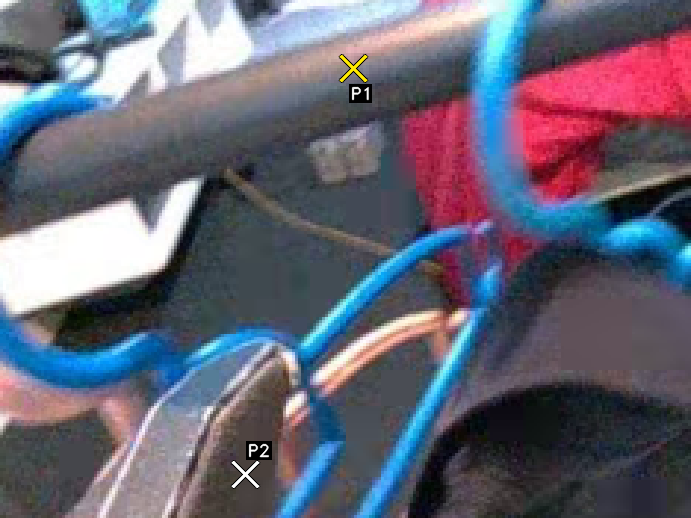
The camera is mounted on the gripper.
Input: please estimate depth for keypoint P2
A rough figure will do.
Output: About 9 cm from the camera.
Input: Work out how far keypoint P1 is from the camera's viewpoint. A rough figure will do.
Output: Depth: 16 cm.
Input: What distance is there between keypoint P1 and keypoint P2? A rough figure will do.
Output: They're about 9 cm apart.
